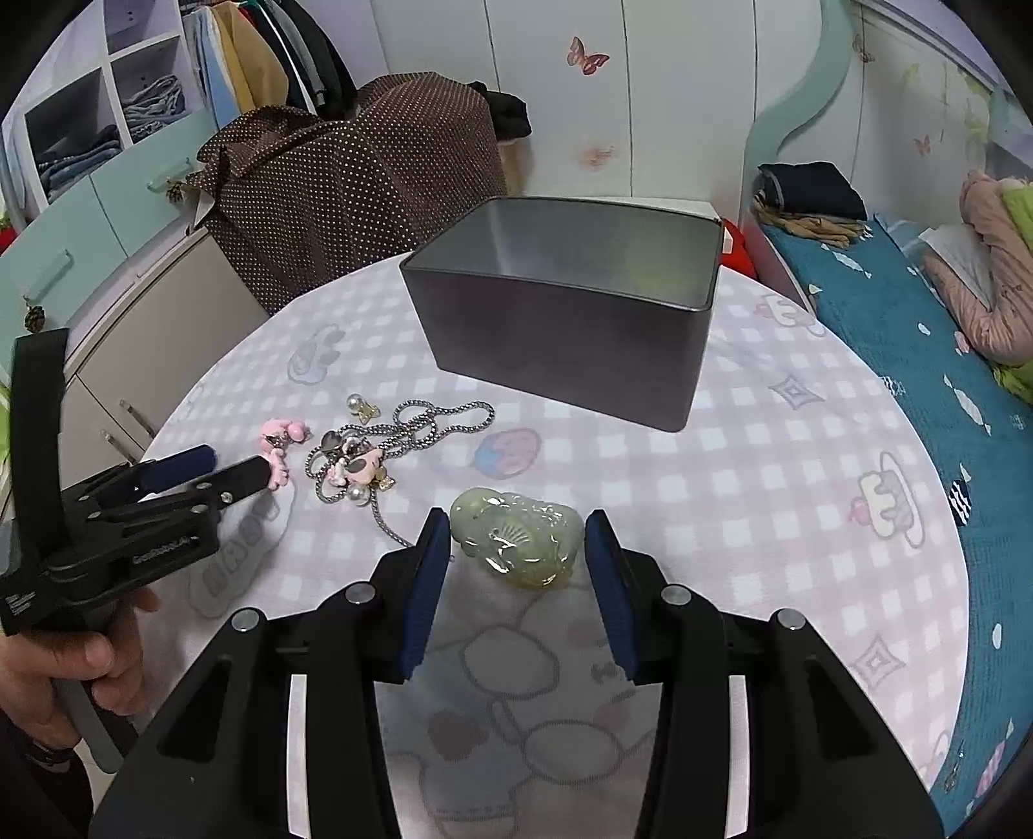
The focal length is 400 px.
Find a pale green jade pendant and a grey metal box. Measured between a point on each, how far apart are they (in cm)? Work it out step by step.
Pale green jade pendant: pixel (529, 540), depth ≈ 12.2 cm
Grey metal box: pixel (572, 301), depth ≈ 14.7 cm
Difference across the image ≈ 8.5 cm
Depth difference = 14.7 − 12.2 = 2.5 cm
Total distance = √(difference across the image² + depth difference²) = √(8.5² + 2.5²) = 8.9 cm
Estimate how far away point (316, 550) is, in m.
0.16
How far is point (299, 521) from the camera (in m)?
0.17
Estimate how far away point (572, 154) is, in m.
1.06
